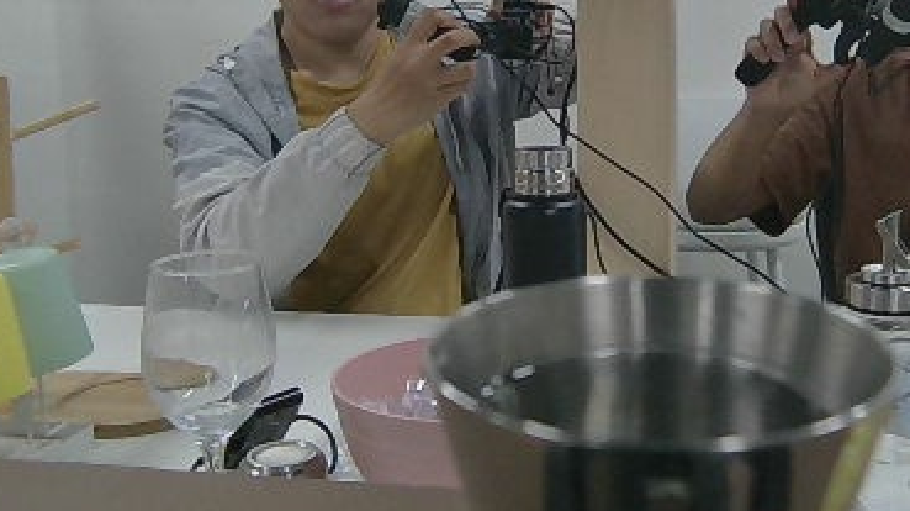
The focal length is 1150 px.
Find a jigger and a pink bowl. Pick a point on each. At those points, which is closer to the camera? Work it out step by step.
Jigger: pixel (649, 502), depth ≈ 17.5 cm
Pink bowl: pixel (398, 448), depth ≈ 68.2 cm
Compare the depths: 17.5 < 68.2
Closer: jigger
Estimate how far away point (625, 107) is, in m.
1.138
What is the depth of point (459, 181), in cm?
145.4
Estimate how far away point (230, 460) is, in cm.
75.4
